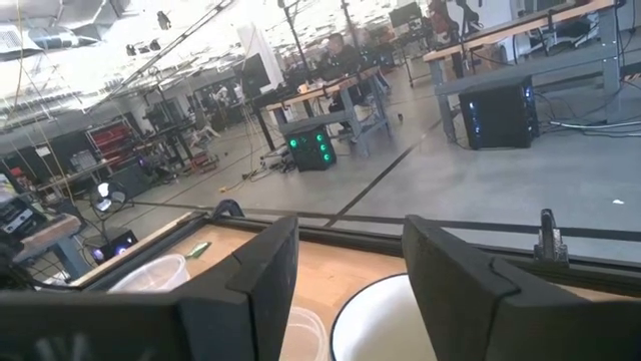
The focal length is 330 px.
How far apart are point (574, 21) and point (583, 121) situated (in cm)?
72.3

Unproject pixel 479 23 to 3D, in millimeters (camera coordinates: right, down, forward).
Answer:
(1312, -1272, 2607)

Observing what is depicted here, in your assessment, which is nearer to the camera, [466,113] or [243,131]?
[466,113]

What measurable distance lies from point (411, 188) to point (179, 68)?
2.955 meters

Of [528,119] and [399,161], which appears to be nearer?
[528,119]

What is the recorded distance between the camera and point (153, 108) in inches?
158.07

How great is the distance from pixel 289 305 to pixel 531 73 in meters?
3.012

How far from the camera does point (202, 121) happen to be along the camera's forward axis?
3.976 meters

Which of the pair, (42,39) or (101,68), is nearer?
(42,39)

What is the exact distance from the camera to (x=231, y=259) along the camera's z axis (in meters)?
0.070

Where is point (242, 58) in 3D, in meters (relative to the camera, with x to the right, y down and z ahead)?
(-0.799, -1.301, 3.454)

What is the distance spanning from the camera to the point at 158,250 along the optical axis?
753 millimetres

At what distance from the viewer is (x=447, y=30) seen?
2.674 metres

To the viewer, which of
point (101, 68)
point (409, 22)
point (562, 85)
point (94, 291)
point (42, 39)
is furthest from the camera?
point (101, 68)

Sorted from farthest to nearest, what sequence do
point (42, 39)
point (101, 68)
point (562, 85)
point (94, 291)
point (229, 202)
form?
1. point (101, 68)
2. point (42, 39)
3. point (562, 85)
4. point (229, 202)
5. point (94, 291)

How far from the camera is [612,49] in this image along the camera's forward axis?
7.355 ft

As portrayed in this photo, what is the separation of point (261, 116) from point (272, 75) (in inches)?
18.01

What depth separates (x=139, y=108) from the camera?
3.993 metres

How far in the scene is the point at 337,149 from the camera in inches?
141.64

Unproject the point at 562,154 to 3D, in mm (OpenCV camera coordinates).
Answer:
(1658, -173, 2173)

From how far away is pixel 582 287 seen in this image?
27.1cm

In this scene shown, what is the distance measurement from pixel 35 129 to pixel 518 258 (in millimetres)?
4427

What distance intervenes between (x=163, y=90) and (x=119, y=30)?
0.786m
